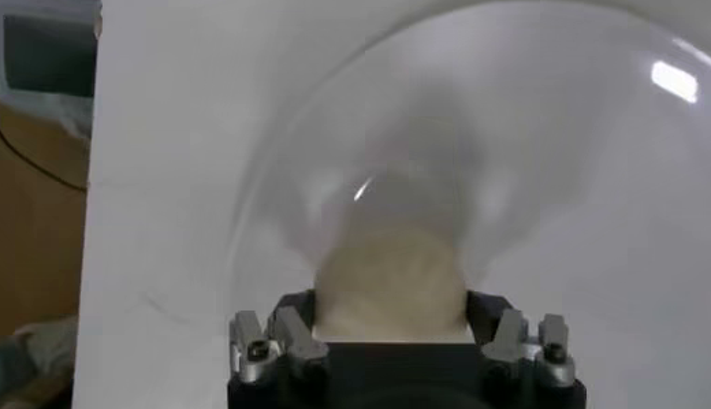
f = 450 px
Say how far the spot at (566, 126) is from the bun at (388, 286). Estimated: 129 mm.
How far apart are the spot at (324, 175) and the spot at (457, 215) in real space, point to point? Around 77 mm.
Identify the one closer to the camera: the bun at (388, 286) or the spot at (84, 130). That would be the bun at (388, 286).
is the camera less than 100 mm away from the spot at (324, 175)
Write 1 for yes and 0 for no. 0
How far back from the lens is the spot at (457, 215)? About 248 mm.
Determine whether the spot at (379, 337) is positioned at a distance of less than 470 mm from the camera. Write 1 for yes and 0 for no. 1
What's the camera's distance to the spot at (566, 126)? Depth: 237 mm.
